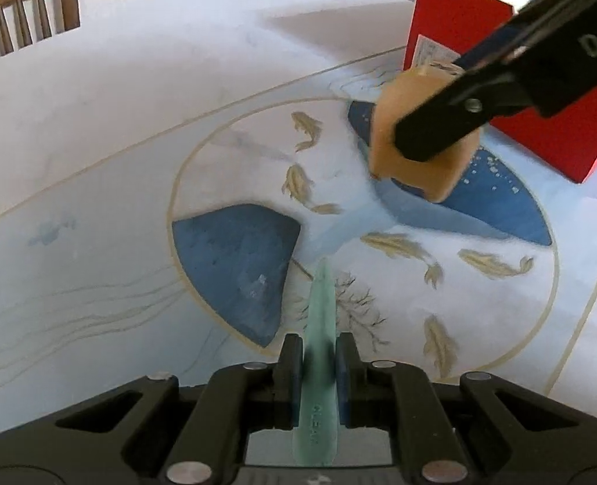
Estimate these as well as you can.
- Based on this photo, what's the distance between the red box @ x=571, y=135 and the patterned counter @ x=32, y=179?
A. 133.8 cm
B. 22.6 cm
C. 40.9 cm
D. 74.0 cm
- C
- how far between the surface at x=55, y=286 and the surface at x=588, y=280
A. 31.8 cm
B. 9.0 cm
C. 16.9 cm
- A
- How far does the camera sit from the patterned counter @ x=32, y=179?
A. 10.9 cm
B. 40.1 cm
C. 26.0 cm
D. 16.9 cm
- C
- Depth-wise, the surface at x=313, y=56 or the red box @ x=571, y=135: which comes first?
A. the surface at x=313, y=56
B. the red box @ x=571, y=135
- B
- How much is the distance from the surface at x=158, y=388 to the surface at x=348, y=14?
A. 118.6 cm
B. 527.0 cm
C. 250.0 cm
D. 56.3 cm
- D
